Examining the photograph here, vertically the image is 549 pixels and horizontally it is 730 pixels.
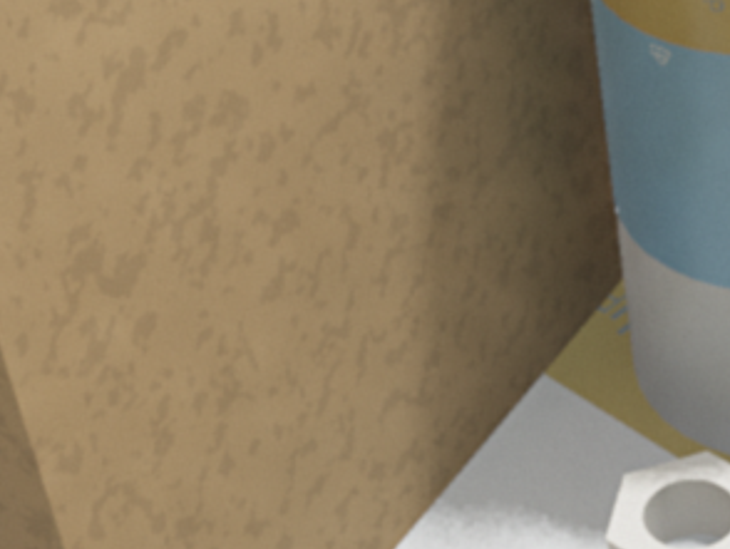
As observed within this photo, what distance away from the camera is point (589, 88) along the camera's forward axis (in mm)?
474

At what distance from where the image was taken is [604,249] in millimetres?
497

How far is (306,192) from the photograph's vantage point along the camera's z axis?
1.336ft

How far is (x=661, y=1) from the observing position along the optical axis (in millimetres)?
408

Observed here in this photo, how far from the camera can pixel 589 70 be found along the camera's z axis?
0.472 metres

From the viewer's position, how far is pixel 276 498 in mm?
425

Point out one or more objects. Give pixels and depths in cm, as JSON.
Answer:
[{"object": "nut", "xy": [686, 510], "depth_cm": 45.1}]

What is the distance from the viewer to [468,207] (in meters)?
0.450

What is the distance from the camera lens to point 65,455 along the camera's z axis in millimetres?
375
